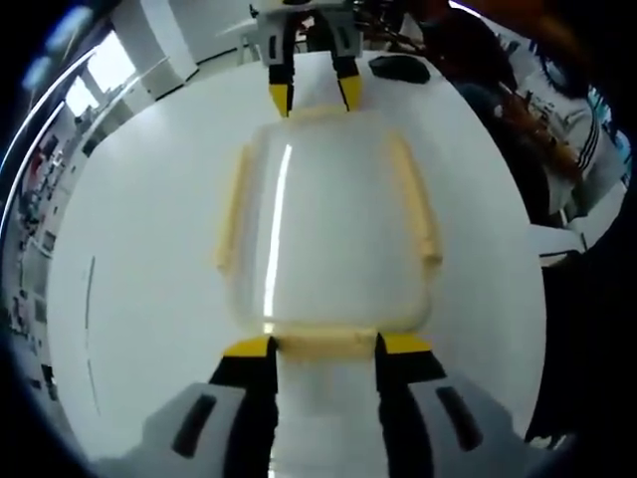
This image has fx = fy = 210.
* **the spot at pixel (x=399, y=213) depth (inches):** 5.9
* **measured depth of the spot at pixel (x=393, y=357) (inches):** 3.0
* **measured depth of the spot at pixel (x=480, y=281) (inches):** 4.9
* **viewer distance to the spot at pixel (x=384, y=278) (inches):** 5.3
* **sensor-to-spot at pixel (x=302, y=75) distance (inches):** 10.1
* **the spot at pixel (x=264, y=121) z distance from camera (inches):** 8.3
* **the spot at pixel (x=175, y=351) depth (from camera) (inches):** 4.9
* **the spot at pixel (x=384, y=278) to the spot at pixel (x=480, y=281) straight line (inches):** 3.1
